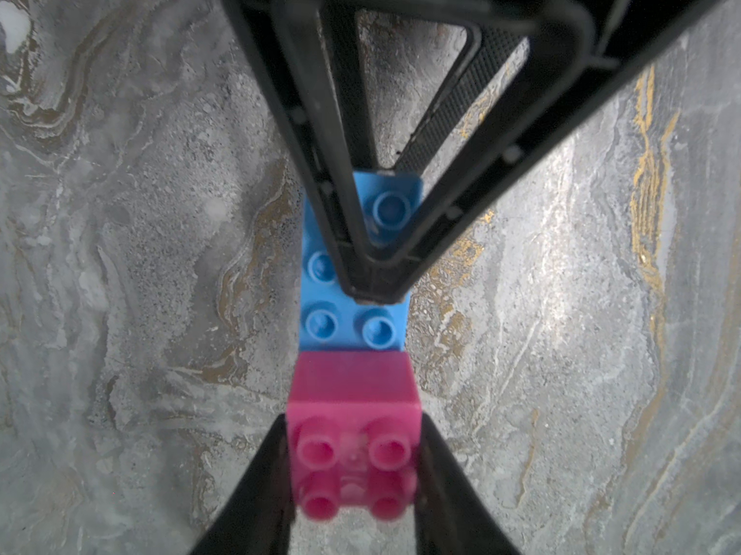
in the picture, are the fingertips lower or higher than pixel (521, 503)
Higher.
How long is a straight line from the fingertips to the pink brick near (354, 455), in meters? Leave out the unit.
0.016
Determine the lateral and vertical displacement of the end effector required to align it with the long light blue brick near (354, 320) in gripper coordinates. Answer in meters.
0.001 to the left / 0.029 up
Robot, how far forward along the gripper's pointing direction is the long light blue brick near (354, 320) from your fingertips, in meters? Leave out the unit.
0.013
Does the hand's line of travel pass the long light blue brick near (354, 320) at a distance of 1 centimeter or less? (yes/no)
No.
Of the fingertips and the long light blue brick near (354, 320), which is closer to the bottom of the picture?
The fingertips.
